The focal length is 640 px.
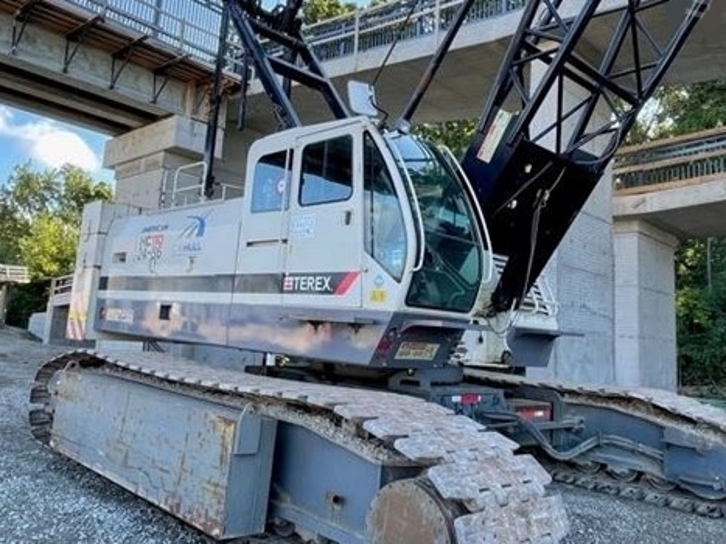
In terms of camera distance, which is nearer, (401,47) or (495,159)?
(495,159)

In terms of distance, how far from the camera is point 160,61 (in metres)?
13.4

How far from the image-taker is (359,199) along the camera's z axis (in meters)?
4.33

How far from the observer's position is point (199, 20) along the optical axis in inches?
543

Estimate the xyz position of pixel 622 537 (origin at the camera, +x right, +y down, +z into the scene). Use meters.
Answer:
(1.81, 1.85, 4.50)

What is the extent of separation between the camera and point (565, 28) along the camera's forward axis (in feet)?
17.2

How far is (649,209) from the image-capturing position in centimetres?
1191

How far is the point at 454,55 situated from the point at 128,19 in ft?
21.2

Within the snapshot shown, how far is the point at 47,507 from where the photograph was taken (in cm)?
465

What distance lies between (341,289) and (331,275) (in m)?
0.13

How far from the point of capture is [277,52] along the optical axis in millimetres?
8478

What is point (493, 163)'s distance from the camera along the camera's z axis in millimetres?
5148

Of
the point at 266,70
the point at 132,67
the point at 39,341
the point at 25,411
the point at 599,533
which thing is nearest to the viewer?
the point at 599,533

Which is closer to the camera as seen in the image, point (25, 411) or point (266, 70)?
point (266, 70)

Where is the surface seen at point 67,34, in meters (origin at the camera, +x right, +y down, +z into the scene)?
(-5.72, -4.59, 12.32)

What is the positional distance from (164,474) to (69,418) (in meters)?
1.84

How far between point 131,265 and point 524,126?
409 centimetres

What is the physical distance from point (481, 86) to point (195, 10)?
641 cm

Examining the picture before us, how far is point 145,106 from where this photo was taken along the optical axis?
44.9 feet

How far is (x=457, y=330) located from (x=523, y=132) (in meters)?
1.71

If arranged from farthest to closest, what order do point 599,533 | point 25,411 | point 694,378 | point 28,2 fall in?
1. point 694,378
2. point 28,2
3. point 25,411
4. point 599,533

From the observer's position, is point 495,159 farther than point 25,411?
No

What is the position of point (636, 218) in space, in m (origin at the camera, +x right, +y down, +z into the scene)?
(5.25, -1.03, 12.17)
